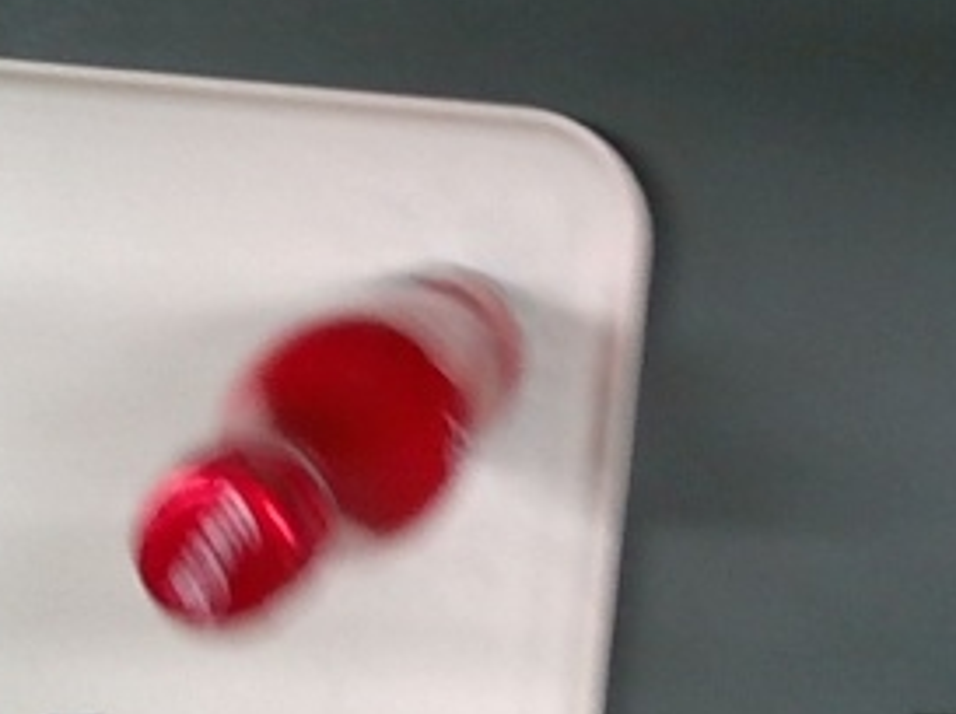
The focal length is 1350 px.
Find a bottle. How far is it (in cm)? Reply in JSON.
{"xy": [348, 421], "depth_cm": 26.2}
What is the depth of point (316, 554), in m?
0.23
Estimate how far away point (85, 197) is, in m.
0.39
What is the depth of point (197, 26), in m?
0.39
